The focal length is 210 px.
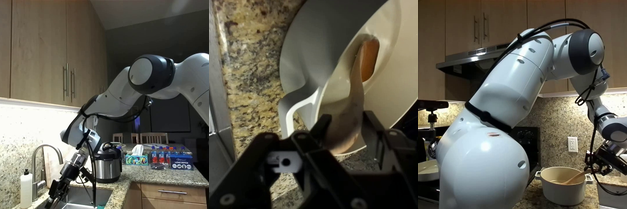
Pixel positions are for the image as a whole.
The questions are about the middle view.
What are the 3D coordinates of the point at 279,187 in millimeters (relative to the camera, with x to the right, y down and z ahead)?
(-18, 45, 114)

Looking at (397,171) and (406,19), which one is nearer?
(397,171)

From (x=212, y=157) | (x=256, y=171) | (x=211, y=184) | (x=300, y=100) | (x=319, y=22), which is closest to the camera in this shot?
(x=256, y=171)

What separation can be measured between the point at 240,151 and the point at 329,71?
0.227 m

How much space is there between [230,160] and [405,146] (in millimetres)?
396

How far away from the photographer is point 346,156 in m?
0.629

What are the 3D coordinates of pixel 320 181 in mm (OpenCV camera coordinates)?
(3, 33, 91)

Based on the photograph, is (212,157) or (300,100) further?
(212,157)

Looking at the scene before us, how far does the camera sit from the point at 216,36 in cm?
22.5

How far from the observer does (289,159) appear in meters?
0.113

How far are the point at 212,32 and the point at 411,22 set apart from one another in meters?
0.285

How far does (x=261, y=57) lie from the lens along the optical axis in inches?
10.44

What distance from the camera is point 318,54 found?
20.5 centimetres

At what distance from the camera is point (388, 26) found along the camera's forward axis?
1.162 ft

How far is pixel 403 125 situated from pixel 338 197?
556 mm

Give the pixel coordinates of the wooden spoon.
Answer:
(352, 107)

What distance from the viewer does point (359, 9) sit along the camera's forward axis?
19.1 centimetres

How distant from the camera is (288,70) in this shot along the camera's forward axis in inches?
10.14

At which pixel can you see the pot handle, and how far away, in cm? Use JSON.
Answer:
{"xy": [293, 101], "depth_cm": 19.8}
